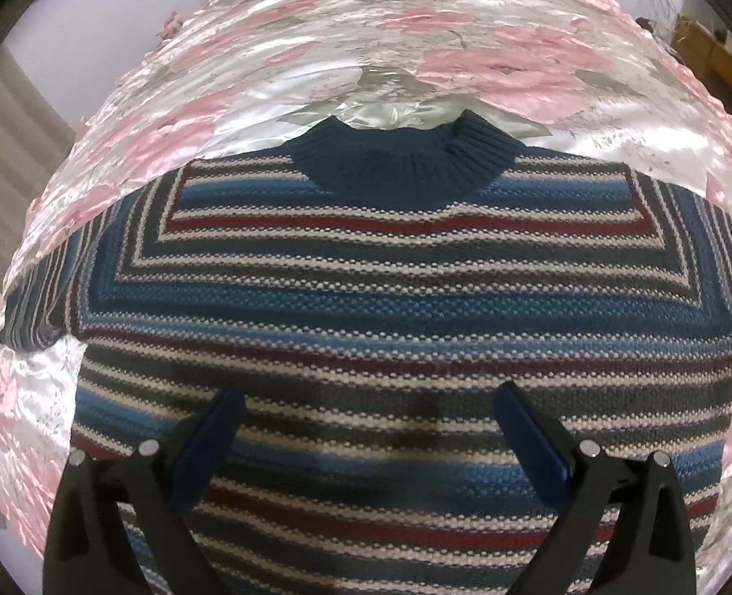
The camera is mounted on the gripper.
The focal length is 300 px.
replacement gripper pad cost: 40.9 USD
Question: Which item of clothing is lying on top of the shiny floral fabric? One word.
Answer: Sweater

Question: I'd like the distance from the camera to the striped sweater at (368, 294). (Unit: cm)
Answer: About 17.9 cm

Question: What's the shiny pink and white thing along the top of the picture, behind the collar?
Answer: It's a shiny floral bedspread or similar cloth.

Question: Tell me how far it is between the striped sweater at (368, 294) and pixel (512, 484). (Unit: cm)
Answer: About 13.5 cm

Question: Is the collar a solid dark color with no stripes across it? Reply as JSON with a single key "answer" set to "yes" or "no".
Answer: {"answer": "yes"}

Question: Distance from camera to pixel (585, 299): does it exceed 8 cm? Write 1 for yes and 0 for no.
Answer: 1

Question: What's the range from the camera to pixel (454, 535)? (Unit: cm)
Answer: About 11.3 cm

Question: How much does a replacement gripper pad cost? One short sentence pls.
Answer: A replacement gripper pad costs 40.9 USD.

